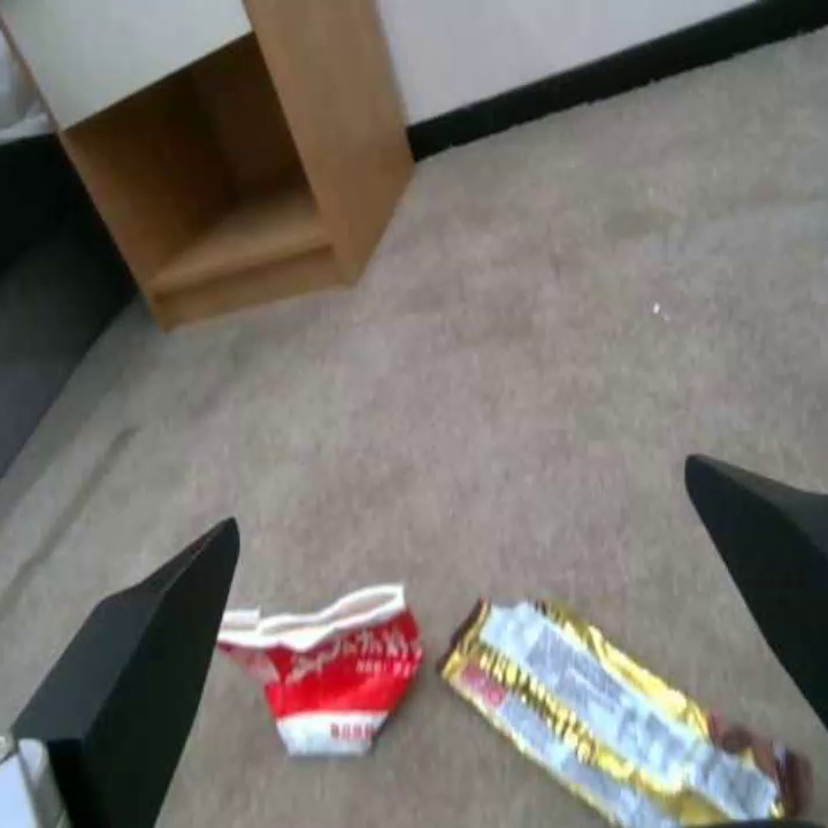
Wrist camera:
1. Looking at the picture, what's the actual width of the crushed red-and-white cup seen at column 334, row 660?
8.5 cm
2. Estimate the true distance between the shiny yellowish wrapper seen at column 610, row 714 and the crushed red-and-white cup seen at column 334, row 660.
17.7 cm
3. Figure out whether the shiny yellowish wrapper seen at column 610, row 714 or the crushed red-and-white cup seen at column 334, row 660 is nearer the camera.
The shiny yellowish wrapper
